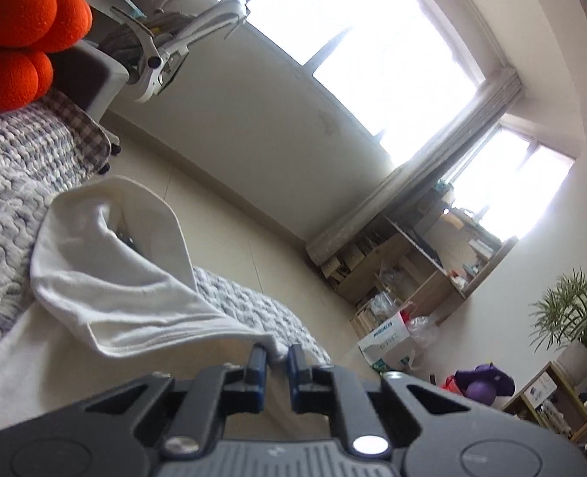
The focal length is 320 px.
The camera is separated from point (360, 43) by 2.06 m.
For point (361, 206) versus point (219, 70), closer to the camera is point (219, 70).
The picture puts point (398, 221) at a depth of 2.64 m.
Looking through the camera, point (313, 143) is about 2.32 m away.
